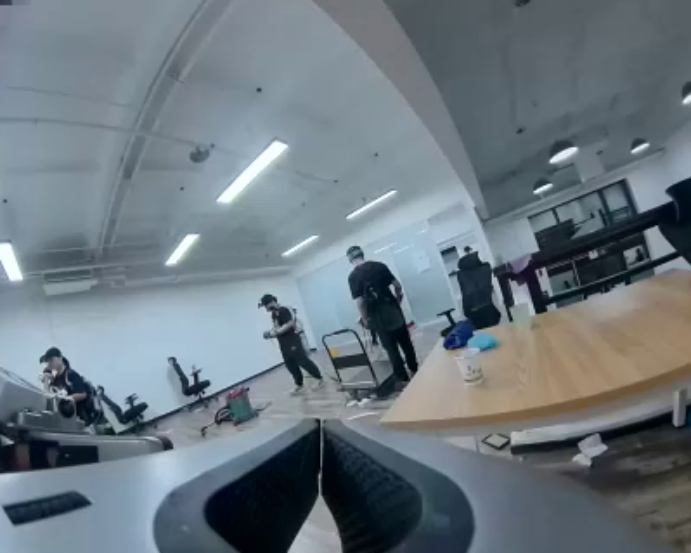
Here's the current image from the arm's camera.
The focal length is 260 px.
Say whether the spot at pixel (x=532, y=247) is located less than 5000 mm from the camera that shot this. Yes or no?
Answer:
No
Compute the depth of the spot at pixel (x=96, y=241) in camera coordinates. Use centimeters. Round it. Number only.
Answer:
340
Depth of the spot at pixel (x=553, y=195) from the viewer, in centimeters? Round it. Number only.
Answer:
600
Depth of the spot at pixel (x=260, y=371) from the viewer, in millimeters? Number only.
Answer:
5802
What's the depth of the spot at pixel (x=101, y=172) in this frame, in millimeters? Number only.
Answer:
2325
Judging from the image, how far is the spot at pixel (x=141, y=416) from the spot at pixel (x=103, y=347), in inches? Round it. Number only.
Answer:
60
